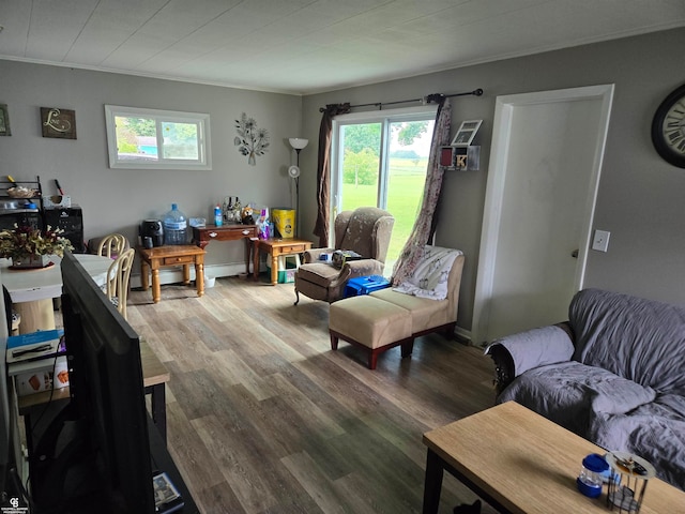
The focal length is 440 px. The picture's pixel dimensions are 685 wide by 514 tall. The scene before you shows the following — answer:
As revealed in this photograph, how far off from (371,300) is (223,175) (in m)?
2.88

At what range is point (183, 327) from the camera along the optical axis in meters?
4.05

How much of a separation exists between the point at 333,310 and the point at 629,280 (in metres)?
2.10

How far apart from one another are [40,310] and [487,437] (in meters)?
2.73

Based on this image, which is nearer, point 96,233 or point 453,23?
point 453,23

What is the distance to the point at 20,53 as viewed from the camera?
3.85 metres

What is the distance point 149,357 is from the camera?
1.82 m

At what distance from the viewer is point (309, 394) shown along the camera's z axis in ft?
9.75

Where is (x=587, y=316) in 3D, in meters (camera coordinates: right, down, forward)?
(1.54, 0.38, 2.75)

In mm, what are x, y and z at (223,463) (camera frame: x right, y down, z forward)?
(-622, 1074, 2273)

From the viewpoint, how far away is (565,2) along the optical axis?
7.22 ft

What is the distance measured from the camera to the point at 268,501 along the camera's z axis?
2.02m

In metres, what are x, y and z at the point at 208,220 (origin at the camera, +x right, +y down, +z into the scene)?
(-1.68, -0.46, 5.46)

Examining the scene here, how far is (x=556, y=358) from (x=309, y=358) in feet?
5.90

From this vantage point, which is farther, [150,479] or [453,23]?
[453,23]

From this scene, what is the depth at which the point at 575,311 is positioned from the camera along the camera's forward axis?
9.30ft

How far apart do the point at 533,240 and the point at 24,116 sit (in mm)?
4787

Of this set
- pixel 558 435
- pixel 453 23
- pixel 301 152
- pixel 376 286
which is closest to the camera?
pixel 558 435

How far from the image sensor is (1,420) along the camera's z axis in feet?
3.73

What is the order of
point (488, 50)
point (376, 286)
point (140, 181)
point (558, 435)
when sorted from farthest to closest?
point (140, 181), point (376, 286), point (488, 50), point (558, 435)

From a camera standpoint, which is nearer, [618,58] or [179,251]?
[618,58]

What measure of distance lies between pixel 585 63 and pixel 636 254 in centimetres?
130

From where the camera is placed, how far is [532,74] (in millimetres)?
3207
